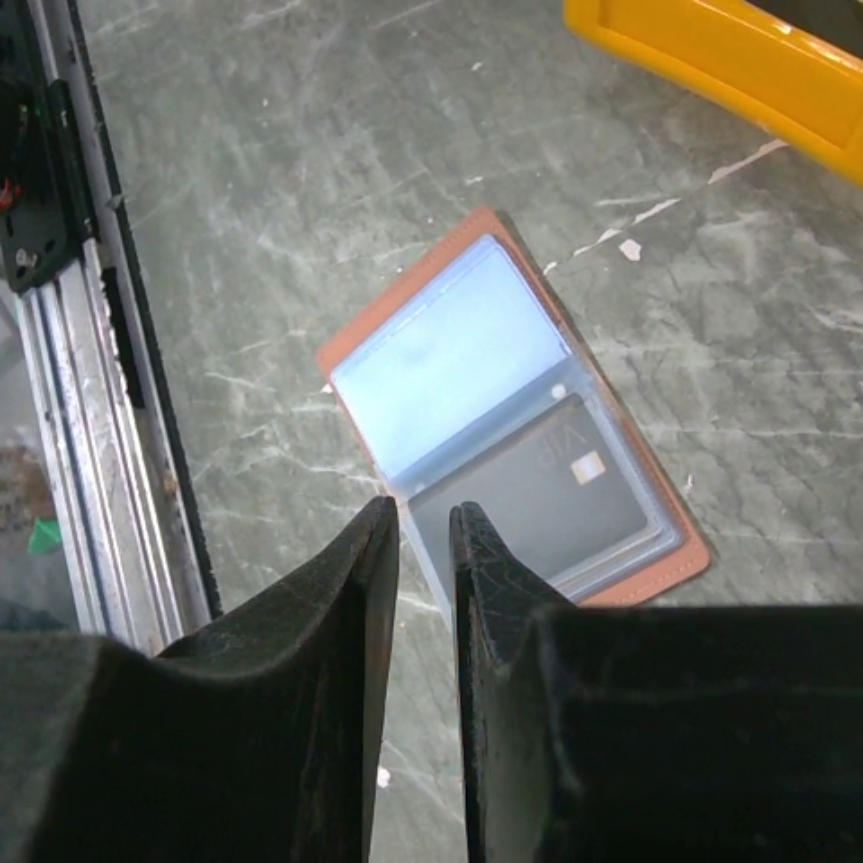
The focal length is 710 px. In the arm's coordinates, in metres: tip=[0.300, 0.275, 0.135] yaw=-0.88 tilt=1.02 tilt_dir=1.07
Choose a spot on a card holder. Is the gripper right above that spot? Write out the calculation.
Card holder: pixel (475, 396)
Spot straight below the gripper: (611, 483)
Offset right in the picture ≈ -0.056 m
Offset up in the picture ≈ 0.032 m
Picture right, in the arm's axes = (cos(yaw), sin(yaw)) = (cos(-0.88), sin(-0.88)) = (0.637, -0.771)
Picture up, in the arm's axes = (-sin(yaw), cos(yaw)) = (0.771, 0.637)
Move = offset right * picture right + offset up * picture up = -0.056 * (0.637, -0.771) + 0.032 * (0.771, 0.637) = (-0.011, 0.064) m
Goal = tip + move = (0.300, 0.275) + (-0.011, 0.064) = (0.289, 0.339) m
Distance to move = sqrt((-0.011)^2 + 0.064^2) = 0.065 m
Lined up (within 0.02 m)? 0.065 >= 0.02, so no
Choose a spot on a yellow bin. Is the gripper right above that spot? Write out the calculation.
Yellow bin: pixel (858, 112)
Spot straight below the gripper: (611, 483)
Offset right in the picture ≈ 0.077 m
Offset up in the picture ≈ 0.099 m
Picture right, in the arm's axes = (cos(yaw), sin(yaw)) = (cos(-0.88), sin(-0.88)) = (0.637, -0.771)
Picture up, in the arm's axes = (-sin(yaw), cos(yaw)) = (0.771, 0.637)
Move = offset right * picture right + offset up * picture up = 0.077 * (0.637, -0.771) + 0.099 * (0.771, 0.637) = (0.125, 0.004) m
Goal = tip + move = (0.300, 0.275) + (0.125, 0.004) = (0.425, 0.279) m
Distance to move = sqrt(0.125^2 + 0.004^2) = 0.125 m
Lined up (within 0.02 m)? 0.125 >= 0.02, so no
